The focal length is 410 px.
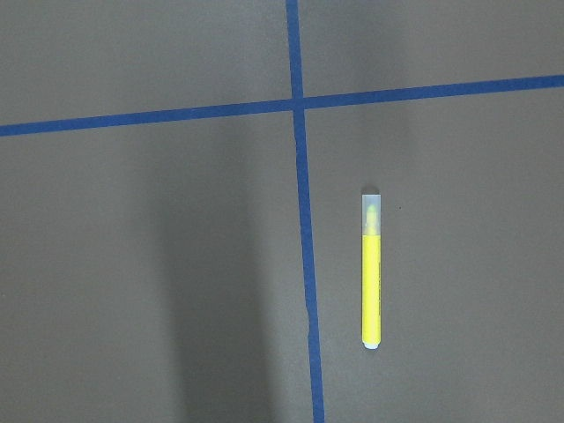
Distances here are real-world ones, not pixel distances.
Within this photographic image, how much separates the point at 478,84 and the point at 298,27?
0.162 metres

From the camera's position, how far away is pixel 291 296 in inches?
14.46

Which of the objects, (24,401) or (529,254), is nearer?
(529,254)

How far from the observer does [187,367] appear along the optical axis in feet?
1.239

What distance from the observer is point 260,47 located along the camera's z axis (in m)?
0.360

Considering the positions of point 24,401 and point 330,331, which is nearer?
point 330,331

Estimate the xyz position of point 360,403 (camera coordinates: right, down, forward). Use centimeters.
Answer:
(7.1, 17.4, 36.7)

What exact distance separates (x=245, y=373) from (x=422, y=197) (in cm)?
22.5

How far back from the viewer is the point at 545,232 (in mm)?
348

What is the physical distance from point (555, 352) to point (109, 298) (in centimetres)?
40.2

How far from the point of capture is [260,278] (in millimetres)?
369

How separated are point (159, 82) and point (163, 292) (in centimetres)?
19.2

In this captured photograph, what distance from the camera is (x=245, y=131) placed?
1.195 feet

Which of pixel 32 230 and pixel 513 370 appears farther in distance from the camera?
pixel 32 230

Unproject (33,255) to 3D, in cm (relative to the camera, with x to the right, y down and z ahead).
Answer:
(-23.6, 4.3, 38.5)

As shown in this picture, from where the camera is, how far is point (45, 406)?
15.36 inches

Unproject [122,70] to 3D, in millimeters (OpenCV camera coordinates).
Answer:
(-145, -128, 371)

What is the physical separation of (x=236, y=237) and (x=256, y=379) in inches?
5.19

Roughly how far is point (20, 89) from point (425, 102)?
1.212ft

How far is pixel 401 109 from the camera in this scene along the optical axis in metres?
0.353

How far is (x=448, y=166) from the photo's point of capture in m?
0.352
